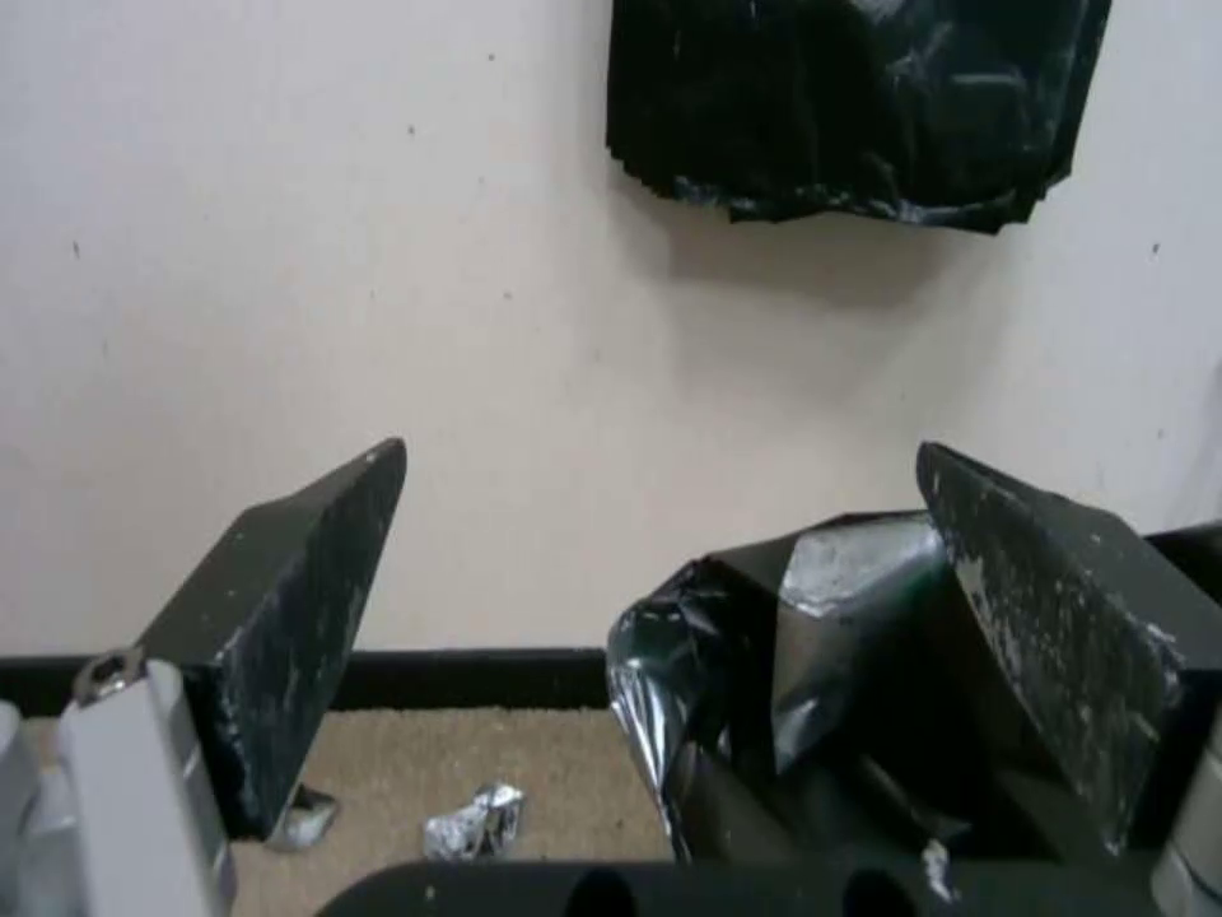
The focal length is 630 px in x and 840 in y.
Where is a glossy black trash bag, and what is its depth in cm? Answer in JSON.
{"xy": [931, 112], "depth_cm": 42.0}
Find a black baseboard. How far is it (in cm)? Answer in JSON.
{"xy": [421, 679], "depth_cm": 64.3}
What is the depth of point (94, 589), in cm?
59.7
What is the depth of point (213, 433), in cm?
54.7
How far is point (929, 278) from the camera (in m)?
0.540
